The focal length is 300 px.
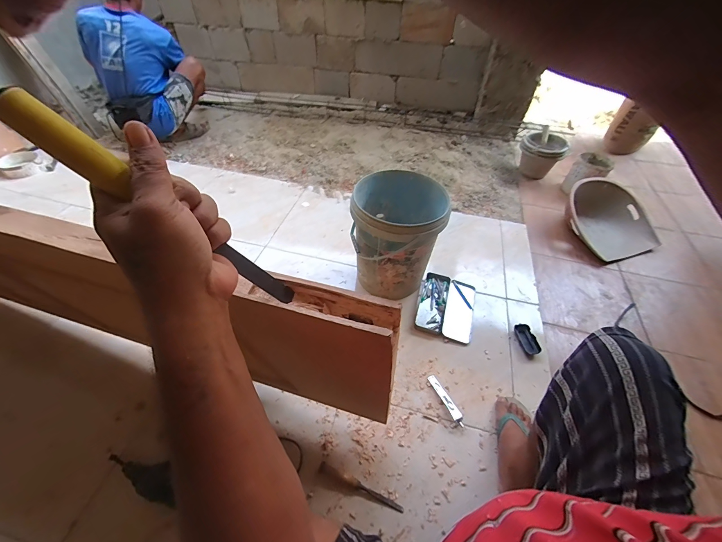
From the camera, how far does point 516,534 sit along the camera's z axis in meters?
0.307

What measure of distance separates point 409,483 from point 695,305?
139.7 centimetres

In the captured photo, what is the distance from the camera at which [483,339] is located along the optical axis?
1040 millimetres

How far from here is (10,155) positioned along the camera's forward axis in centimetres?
157.7

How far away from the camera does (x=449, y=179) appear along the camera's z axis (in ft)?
5.477

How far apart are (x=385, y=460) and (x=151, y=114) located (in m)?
2.089

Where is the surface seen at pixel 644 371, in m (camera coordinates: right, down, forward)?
(0.406, 0.144, 0.437)

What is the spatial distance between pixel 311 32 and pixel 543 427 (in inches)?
100.44

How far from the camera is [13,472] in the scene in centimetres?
69.2

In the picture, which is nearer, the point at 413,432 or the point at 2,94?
the point at 2,94

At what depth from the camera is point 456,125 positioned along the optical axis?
2202 mm

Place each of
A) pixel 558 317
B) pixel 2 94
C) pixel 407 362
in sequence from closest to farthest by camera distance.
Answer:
pixel 2 94
pixel 407 362
pixel 558 317

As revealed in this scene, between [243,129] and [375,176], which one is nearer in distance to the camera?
[375,176]

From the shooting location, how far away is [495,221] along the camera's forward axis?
149.7 cm

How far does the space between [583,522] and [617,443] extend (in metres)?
0.255

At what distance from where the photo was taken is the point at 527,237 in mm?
1425

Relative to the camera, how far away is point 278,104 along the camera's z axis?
2.265 m

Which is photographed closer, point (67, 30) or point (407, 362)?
point (407, 362)

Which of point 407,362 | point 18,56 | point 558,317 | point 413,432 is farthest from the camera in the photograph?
point 18,56

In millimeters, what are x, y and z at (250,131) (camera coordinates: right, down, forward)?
(-706, -895, 1953)

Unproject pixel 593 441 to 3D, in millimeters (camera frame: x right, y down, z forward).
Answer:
(344, 251, 451)

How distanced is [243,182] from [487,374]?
148.6 centimetres

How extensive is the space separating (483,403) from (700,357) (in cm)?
88.1
